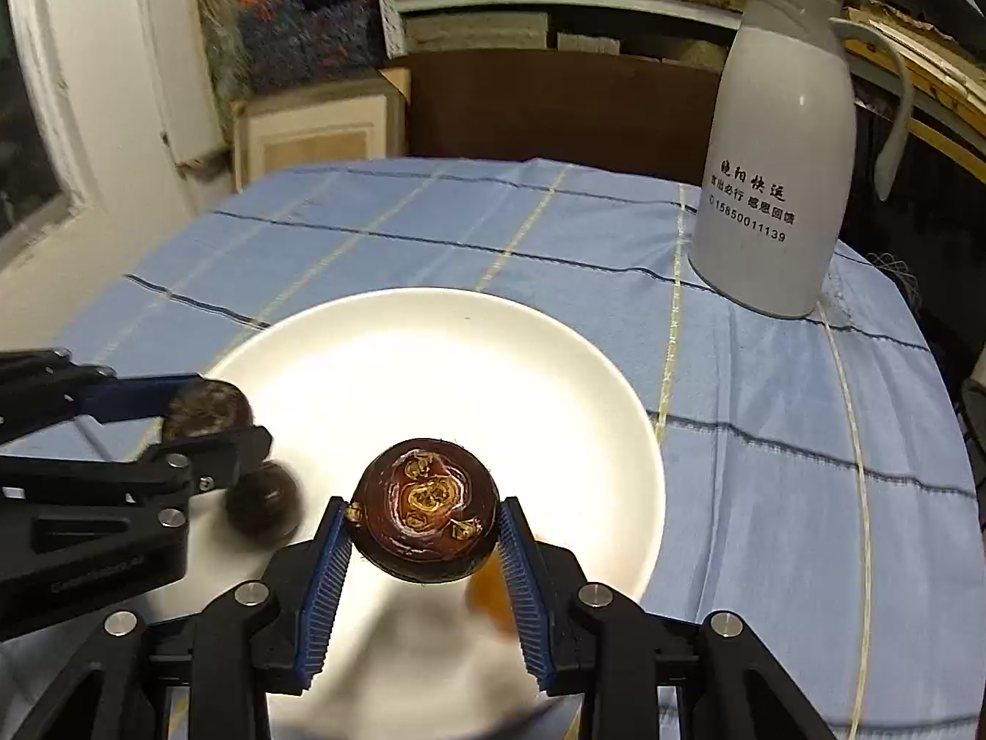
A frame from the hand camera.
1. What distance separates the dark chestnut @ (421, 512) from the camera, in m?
0.110
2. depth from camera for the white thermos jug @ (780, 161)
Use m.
0.221
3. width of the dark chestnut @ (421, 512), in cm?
3.8
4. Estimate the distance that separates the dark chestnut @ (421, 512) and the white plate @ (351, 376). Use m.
0.180
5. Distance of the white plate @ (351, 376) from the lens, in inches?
11.0
